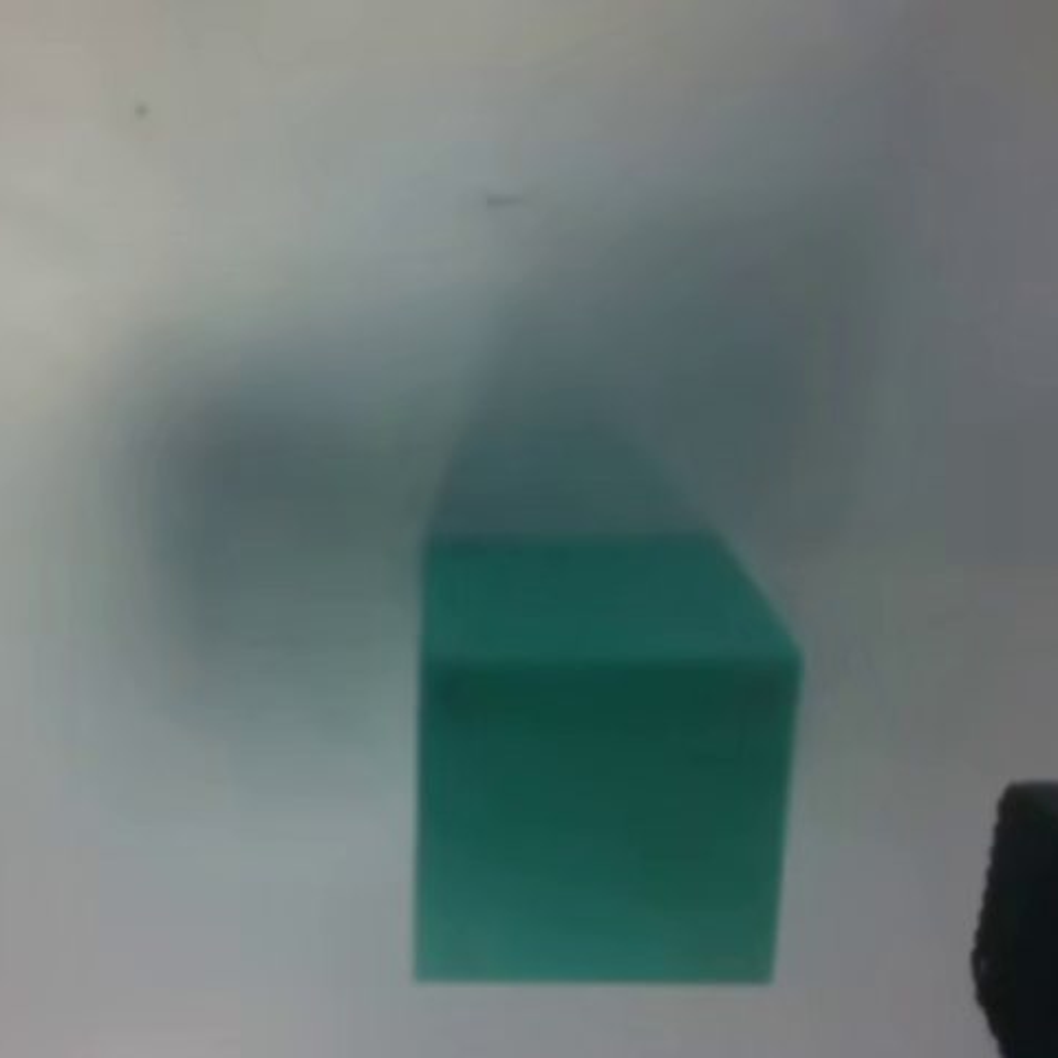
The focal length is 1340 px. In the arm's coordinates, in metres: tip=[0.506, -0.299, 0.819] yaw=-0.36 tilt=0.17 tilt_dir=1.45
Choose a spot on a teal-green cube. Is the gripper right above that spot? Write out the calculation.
Teal-green cube: at (609, 682)
Where the gripper would land: (409, 678)
Offset right in the picture ~ 0.019 m
Offset up in the picture ~ 0.011 m
Picture right, in the arm's axes = (cos(yaw), sin(yaw)) = (cos(-0.36), sin(-0.36)) = (0.936, -0.352)
Picture up, in the arm's axes = (-sin(yaw), cos(yaw)) = (0.352, 0.936)
Move = offset right * picture right + offset up * picture up = 0.019 * (0.936, -0.352) + 0.011 * (0.352, 0.936) = (0.022, 0.004) m
Target = tip + move = (0.506, -0.299) + (0.022, 0.004) = (0.528, -0.295) m
Distance to move = sqrt(0.022**2 + 0.004**2) = 0.022 m
Lined up (within 0.02 m)? 0.022 >= 0.02, so no
